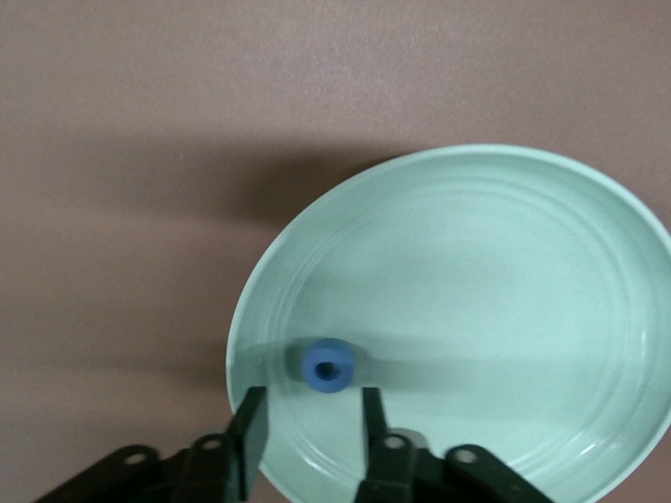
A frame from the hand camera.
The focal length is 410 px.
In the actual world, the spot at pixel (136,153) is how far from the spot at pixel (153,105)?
2.1 cm
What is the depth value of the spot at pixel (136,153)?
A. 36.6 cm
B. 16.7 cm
B
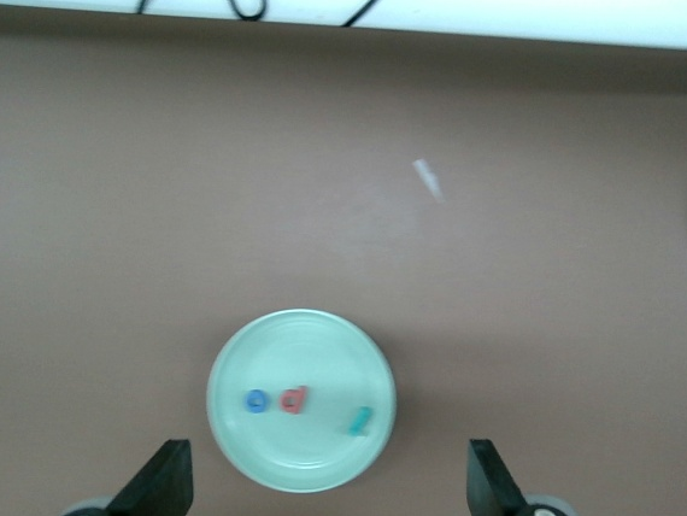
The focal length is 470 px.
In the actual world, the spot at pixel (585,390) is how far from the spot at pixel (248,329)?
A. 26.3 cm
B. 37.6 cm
B
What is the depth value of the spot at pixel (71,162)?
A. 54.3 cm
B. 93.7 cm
A
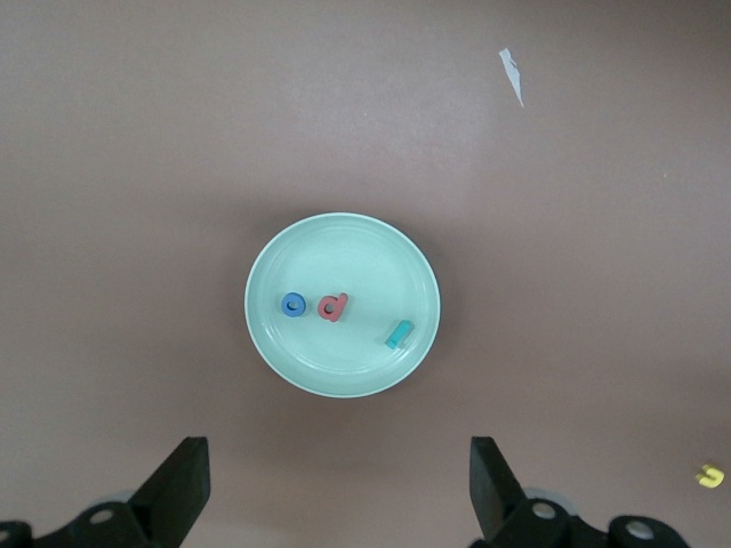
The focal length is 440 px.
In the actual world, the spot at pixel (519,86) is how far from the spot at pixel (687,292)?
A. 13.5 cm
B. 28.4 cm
B
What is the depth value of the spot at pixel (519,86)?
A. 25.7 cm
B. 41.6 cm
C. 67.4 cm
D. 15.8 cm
B
